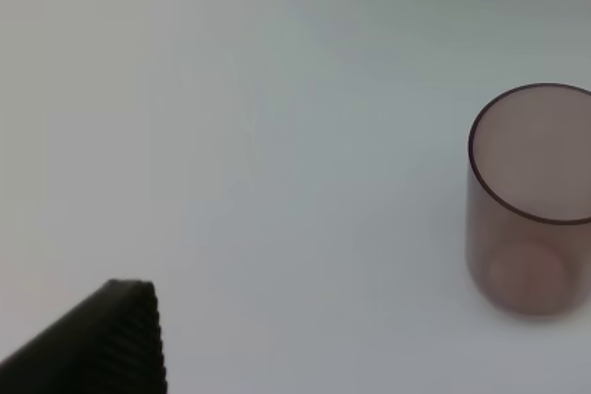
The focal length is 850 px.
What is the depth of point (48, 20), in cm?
51.2
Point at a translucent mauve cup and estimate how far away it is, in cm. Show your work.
Position in the image: (555, 194)
Edges: (551, 316), (558, 84)
Size in pixels = √((558 − 551)² + (316 − 84)²) = 232 px
True size ≈ 10.4 cm
Distance from the camera = focal length × true size / size in pixels = 850 × 10.4 / 232 = 38.1 cm
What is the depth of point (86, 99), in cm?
47.4
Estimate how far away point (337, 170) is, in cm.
44.3
